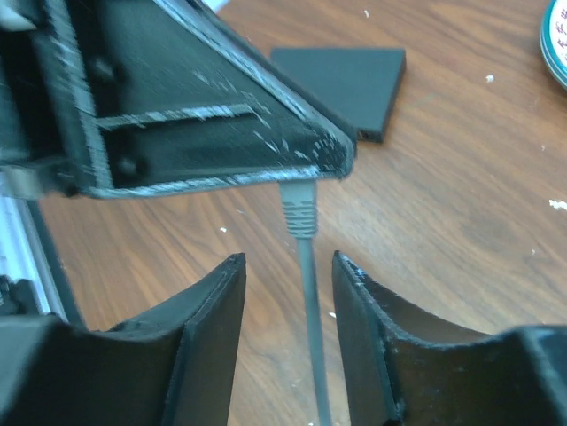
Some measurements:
1. In a camera coordinate system whose z axis points into the scene, would the grey plug at x=299, y=212 sit at a lower z than the switch at x=341, y=85?
yes
2. Suppose the grey plug at x=299, y=212 and the switch at x=341, y=85 traded spots. Would the grey plug at x=299, y=212 then be nearer the camera than the switch at x=341, y=85?
no
